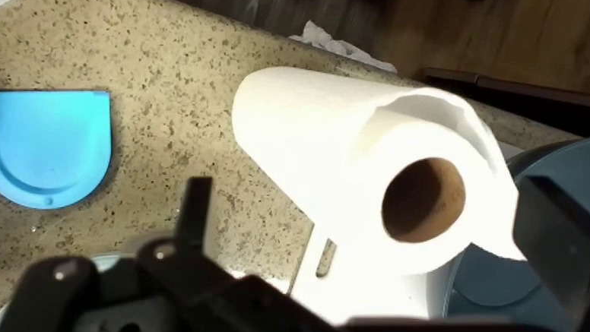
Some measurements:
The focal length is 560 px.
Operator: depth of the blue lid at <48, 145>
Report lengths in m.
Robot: About 0.472 m.
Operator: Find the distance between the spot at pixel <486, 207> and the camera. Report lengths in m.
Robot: Roughly 0.281 m.
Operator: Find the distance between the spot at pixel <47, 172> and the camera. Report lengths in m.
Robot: Somewhere near 0.476 m.
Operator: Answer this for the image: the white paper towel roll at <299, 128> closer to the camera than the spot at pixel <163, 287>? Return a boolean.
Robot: False
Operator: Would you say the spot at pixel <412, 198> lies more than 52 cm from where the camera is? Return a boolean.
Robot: False
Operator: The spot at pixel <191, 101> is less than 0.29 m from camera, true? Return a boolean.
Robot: False
